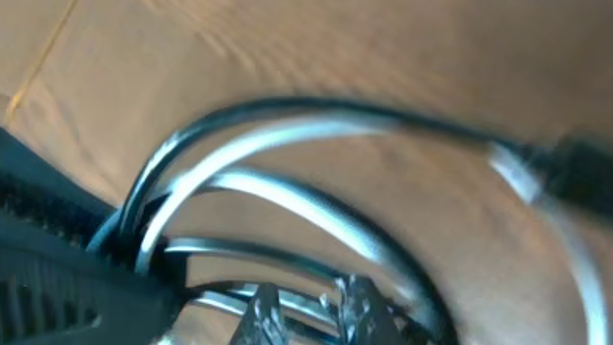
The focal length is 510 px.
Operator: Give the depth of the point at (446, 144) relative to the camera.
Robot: The camera is 32.6 centimetres from the point at (446, 144).
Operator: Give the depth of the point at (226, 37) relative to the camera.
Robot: The camera is 51.2 centimetres from the point at (226, 37).
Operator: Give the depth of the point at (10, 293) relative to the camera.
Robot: The camera is 11.0 centimetres from the point at (10, 293).
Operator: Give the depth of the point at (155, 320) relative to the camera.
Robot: The camera is 12.0 centimetres from the point at (155, 320).
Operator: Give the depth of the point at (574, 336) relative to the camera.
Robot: The camera is 25.4 centimetres from the point at (574, 336).
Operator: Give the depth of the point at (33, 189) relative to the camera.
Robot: The camera is 12.8 centimetres from the point at (33, 189).
